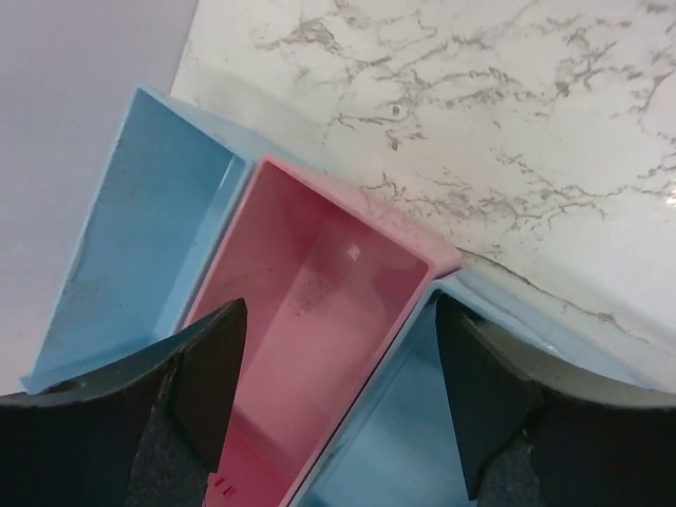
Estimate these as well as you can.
The axial distance from the jaws to the pink bin at x=330, y=268 is 5.2cm.
Aligning the TCP with the light blue bin at x=182, y=163 requires a shift to the left.
The light blue bin at x=182, y=163 lies ahead of the gripper tips, along the gripper axis, by 9.5cm.
The lateral shift required before the jaws line up with the pink bin at x=330, y=268 is 0.6cm left.
